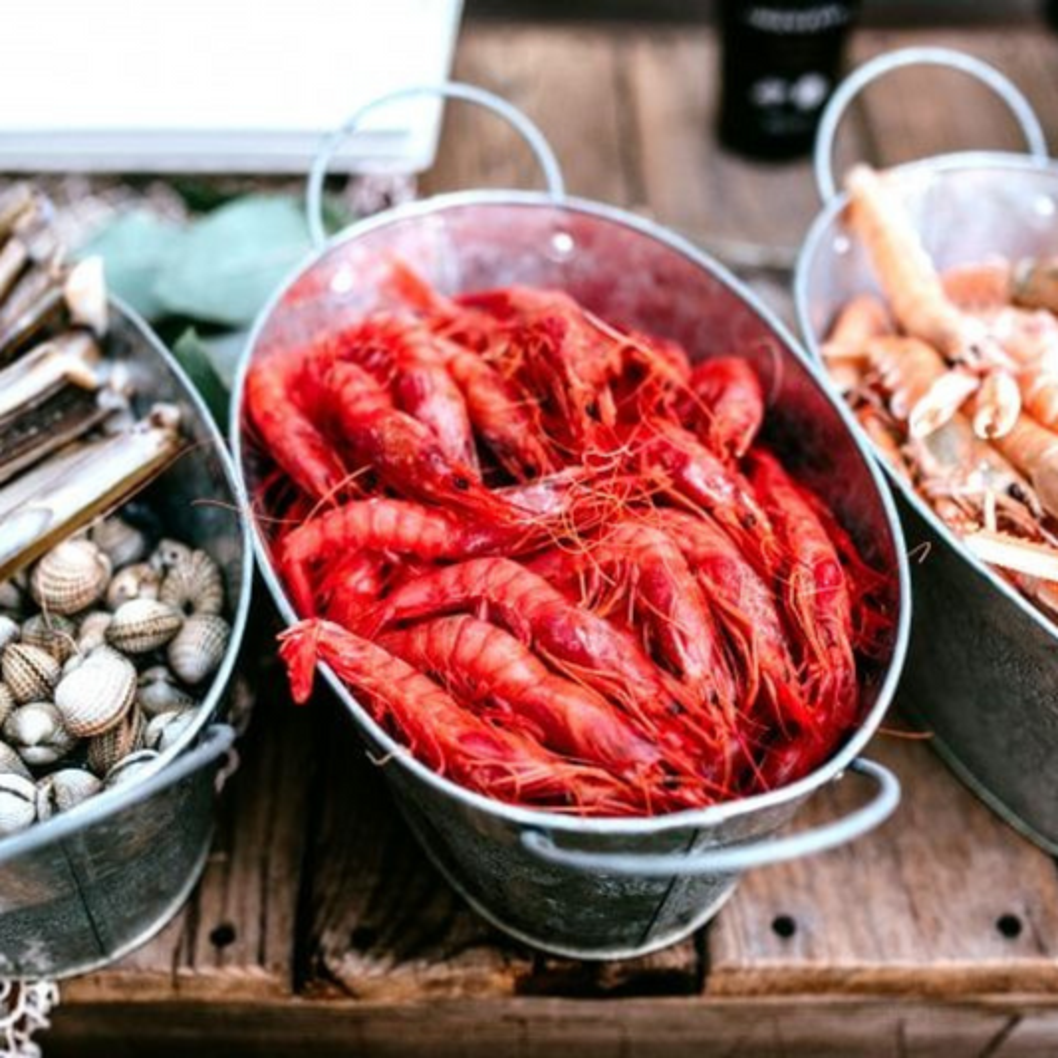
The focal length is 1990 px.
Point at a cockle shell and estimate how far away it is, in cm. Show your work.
Position in the image: (96, 693)
Endpoints: (70, 731), (122, 658)
Size in pixels = sqrt((122 - 70)**2 + (731 - 658)**2) = 90 px
True size ~ 3.0 cm
Distance = focal length * true size / size in pixels = 1990 * 3.0 / 90 = 66.3 cm
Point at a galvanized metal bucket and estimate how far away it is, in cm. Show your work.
Position in the image: (810, 431)
Endpoints: (495, 98), (667, 943)
Size in pixels = sqrt((667 - 495)**2 + (943 - 98)**2) = 862 px
True size ~ 32.5 cm
Distance = focal length * true size / size in pixels = 1990 * 32.5 / 862 = 75.0 cm
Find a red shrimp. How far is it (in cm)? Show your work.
Position in the image: (447, 725)
Endpoints: (280, 638), (642, 808)
Size in pixels = sqrt((642 - 280)**2 + (808 - 638)**2) = 400 px
True size ~ 13.2 cm
Distance = focal length * true size / size in pixels = 1990 * 13.2 / 400 = 65.7 cm
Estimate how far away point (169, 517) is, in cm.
78.3
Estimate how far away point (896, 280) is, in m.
0.849
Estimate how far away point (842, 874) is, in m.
0.766
